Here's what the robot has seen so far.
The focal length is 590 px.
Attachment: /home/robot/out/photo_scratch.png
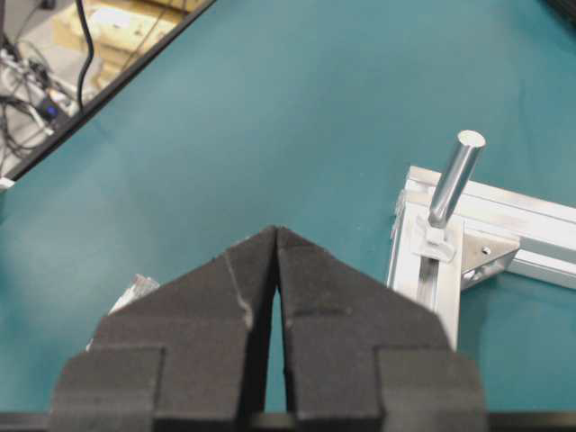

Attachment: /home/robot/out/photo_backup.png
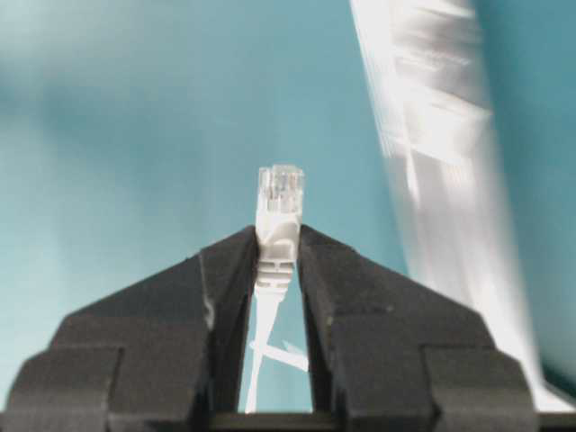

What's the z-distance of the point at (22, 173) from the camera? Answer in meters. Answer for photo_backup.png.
Somewhere near 0.248 metres.
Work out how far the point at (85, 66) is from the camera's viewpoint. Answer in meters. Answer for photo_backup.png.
Roughly 0.241 metres from the viewpoint.
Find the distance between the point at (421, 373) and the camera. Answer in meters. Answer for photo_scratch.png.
The depth is 0.072 metres.
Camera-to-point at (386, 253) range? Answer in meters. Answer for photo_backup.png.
Estimated at 0.224 metres.
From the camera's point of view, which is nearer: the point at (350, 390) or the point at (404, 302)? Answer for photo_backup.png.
It's the point at (350, 390).
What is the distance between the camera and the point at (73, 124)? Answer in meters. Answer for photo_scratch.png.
Its depth is about 0.332 metres.
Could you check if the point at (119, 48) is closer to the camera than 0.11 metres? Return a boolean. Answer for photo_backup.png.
false
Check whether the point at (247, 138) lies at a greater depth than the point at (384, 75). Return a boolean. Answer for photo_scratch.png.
false
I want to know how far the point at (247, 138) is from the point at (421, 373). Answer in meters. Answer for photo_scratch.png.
0.276 metres
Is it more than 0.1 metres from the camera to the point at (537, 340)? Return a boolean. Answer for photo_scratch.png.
true
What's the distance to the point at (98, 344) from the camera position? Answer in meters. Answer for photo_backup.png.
I'd estimate 0.076 metres.
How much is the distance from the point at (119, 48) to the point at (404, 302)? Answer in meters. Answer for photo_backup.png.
It's about 0.191 metres.
